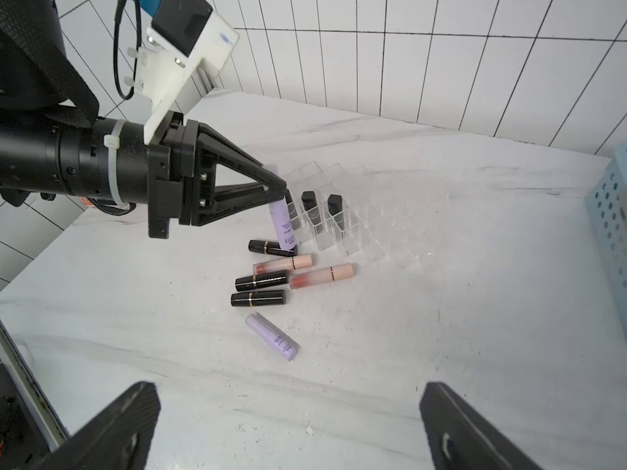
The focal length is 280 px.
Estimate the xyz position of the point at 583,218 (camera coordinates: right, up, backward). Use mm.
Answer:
(359, 20, -405)

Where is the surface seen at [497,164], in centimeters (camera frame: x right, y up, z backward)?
(29.4, 10.6, -47.8)

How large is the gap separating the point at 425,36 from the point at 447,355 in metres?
0.477

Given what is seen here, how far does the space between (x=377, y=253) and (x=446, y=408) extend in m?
0.338

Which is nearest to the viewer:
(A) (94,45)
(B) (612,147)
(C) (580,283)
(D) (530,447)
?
(D) (530,447)

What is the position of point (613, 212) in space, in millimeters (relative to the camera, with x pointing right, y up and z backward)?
(351, 25, -360)

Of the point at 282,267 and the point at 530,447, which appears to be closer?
the point at 530,447

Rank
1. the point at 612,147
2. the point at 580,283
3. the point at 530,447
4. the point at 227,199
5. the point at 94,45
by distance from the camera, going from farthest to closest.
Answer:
the point at 94,45 → the point at 612,147 → the point at 580,283 → the point at 530,447 → the point at 227,199

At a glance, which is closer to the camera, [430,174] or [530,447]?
[530,447]

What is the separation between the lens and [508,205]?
17.04 inches

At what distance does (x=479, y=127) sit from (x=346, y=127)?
0.796 feet

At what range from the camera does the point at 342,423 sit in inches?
12.36

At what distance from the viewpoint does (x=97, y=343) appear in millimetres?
410

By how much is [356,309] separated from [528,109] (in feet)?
1.354

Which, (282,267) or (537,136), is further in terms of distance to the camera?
(537,136)

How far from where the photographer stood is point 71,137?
16.9 centimetres

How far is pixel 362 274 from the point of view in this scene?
407 millimetres

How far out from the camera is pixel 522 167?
467 mm

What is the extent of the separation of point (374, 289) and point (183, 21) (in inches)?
13.36

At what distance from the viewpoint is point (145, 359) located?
386 millimetres

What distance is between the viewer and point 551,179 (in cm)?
44.8

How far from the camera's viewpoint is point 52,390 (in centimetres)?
37.9

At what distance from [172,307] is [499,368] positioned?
0.442 metres
